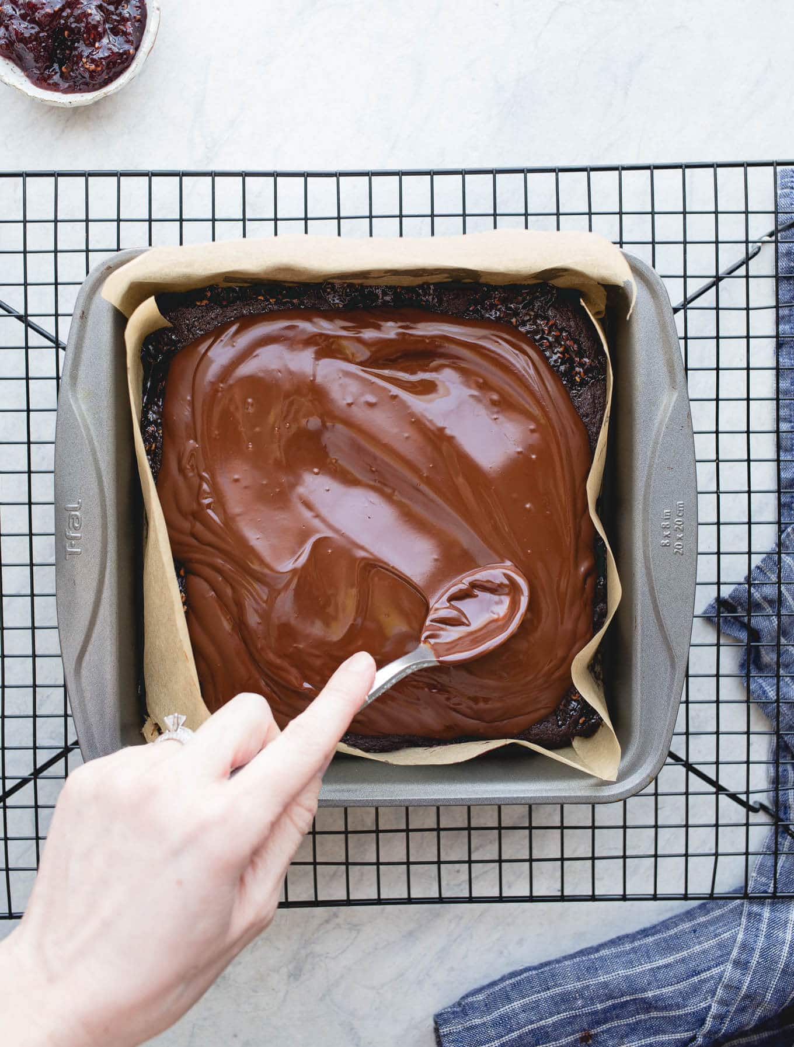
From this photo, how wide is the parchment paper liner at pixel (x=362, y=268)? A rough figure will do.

195mm.

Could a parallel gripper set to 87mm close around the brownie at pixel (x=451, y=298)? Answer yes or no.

No.

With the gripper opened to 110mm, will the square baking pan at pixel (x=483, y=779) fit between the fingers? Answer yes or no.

No.

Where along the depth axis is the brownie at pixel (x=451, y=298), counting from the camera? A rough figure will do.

525mm.

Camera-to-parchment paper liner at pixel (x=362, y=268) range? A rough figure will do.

496mm.

